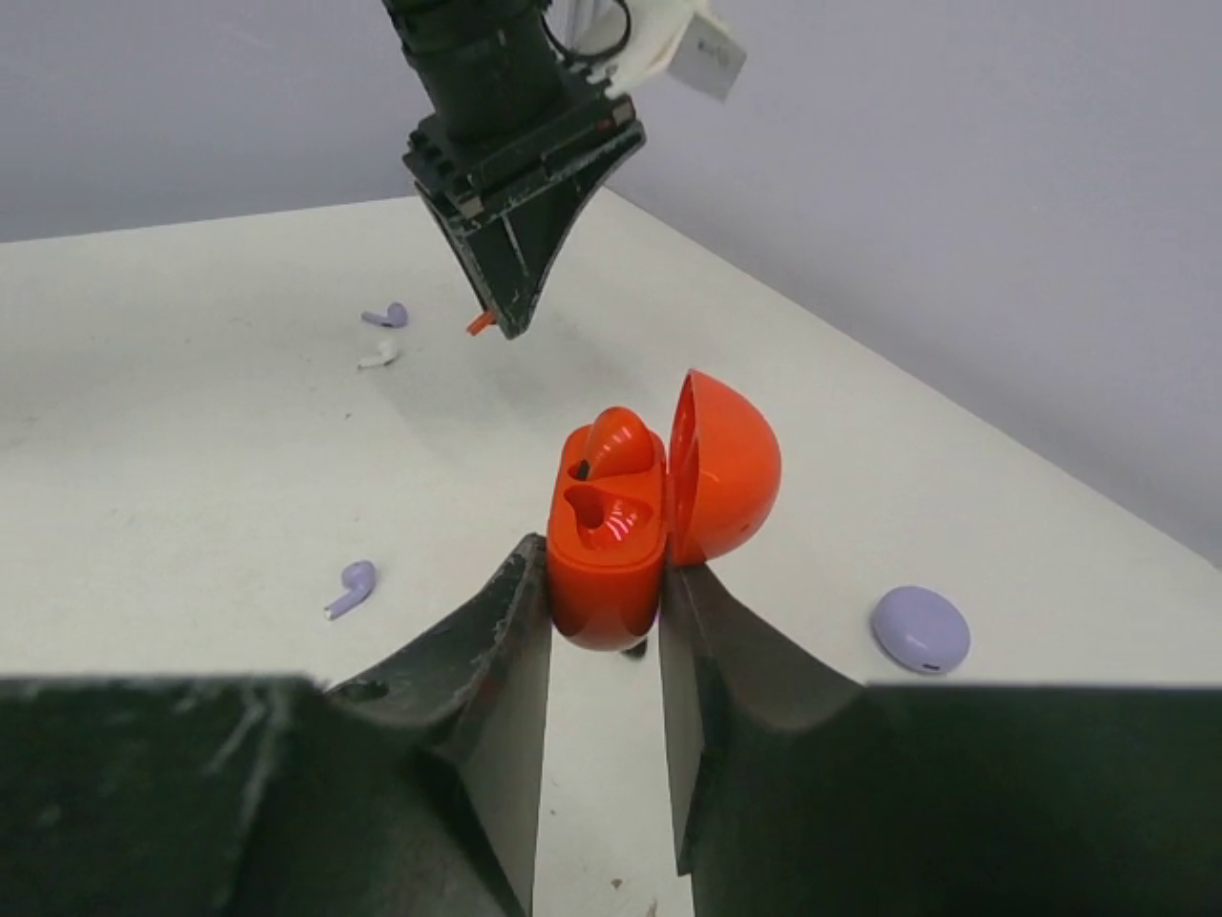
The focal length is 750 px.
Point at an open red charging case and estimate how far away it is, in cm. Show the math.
Location: (611, 539)
Endpoints: (551, 588), (749, 403)
Apparent size = √((749 − 551)² + (588 − 403)²) = 271 px
True size ≈ 4.7 cm
Distance from the camera = focal length × true size / apparent size = 750 × 4.7 / 271 = 13.0 cm
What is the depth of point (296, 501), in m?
0.39
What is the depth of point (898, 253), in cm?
62.8
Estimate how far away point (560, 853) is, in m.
0.28
